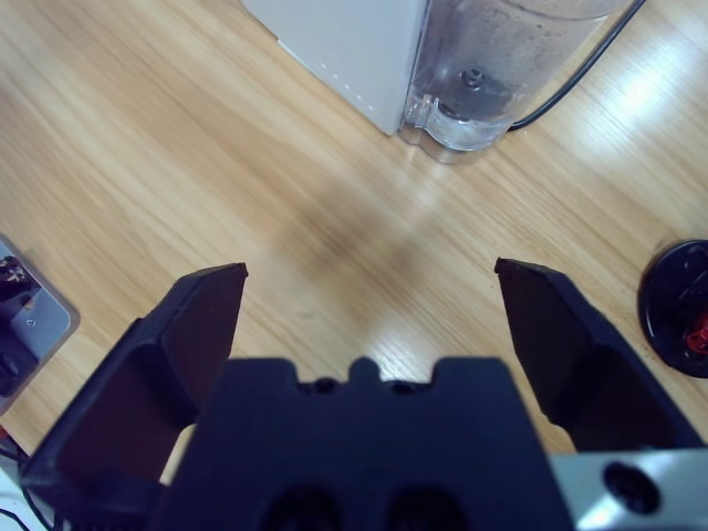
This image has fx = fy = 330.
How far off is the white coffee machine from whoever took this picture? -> Estimated at 7.1 inches.
